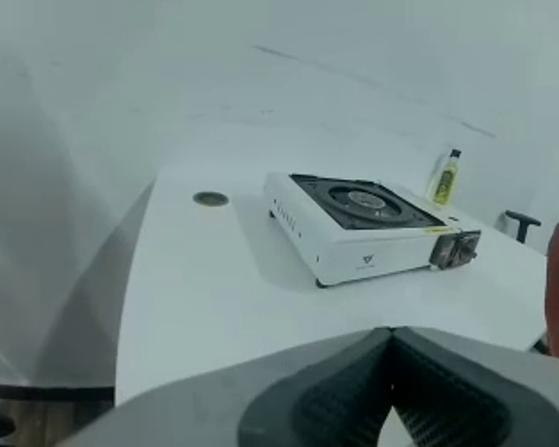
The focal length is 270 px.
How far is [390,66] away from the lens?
0.62 metres

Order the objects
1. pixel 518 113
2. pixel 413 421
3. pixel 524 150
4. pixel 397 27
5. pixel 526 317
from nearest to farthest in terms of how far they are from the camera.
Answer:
1. pixel 413 421
2. pixel 526 317
3. pixel 397 27
4. pixel 518 113
5. pixel 524 150

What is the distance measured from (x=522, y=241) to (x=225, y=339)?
5.305 feet

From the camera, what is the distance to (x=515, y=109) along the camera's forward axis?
2.678 ft

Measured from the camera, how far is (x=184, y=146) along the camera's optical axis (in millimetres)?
604

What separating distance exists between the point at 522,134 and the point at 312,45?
1153 millimetres

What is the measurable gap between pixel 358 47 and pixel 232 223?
1.712 feet

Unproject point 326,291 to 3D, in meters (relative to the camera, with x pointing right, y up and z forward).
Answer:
(0.057, -0.088, 0.344)

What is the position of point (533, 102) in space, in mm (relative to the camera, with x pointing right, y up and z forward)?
(1184, 603, 829)

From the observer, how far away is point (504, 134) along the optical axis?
86.4 centimetres

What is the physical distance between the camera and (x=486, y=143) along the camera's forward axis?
2.786 feet

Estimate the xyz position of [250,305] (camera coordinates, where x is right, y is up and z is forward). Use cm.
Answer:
(-3.5, -9.0, 31.0)

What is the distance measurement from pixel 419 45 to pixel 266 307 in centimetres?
78.5

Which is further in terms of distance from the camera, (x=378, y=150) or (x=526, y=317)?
(x=378, y=150)

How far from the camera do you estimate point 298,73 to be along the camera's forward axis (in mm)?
585

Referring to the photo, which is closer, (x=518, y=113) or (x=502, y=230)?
(x=518, y=113)

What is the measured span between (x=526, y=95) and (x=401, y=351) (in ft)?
4.66

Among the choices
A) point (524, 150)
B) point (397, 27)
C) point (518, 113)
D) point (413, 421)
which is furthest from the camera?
point (524, 150)

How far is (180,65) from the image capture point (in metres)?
0.52

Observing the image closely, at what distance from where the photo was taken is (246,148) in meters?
0.64

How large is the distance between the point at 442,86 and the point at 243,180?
2.229 ft

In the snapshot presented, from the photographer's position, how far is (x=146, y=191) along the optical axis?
62.2 cm

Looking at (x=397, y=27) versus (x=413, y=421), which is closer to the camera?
(x=413, y=421)
